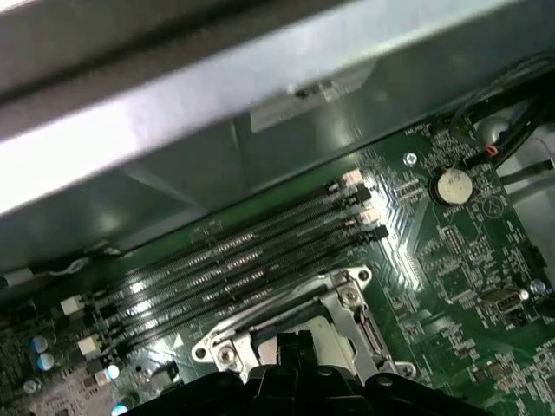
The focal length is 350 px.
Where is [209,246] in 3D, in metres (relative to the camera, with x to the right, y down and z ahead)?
(-0.035, 0.018, 0.180)

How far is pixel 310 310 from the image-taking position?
0.176 meters

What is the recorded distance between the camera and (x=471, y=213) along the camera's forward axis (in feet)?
0.630

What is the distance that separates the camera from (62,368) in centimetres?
17.2

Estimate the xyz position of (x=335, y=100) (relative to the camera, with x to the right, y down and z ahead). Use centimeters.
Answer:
(1.5, -2.9, 8.9)

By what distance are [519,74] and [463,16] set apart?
203mm

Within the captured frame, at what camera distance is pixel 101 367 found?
156mm

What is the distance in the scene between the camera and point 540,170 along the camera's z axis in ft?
0.697

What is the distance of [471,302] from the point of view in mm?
188

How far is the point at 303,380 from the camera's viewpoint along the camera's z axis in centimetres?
11.0

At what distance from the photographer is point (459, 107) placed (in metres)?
0.194

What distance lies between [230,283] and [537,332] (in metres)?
0.172

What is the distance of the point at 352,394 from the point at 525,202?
182mm

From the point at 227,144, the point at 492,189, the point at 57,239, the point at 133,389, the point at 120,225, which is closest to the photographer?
the point at 227,144

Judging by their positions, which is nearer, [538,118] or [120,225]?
[120,225]

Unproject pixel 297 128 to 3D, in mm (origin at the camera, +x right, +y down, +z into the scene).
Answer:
(6, -24, 98)

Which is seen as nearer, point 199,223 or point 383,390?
point 383,390

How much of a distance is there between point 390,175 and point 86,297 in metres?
0.169

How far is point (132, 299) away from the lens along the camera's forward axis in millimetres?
175

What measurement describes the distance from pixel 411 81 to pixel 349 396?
9.6 cm

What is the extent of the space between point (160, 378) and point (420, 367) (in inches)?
5.31

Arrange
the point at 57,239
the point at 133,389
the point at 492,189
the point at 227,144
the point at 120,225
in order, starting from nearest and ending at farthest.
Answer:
1. the point at 227,144
2. the point at 57,239
3. the point at 120,225
4. the point at 133,389
5. the point at 492,189

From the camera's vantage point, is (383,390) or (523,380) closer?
(383,390)
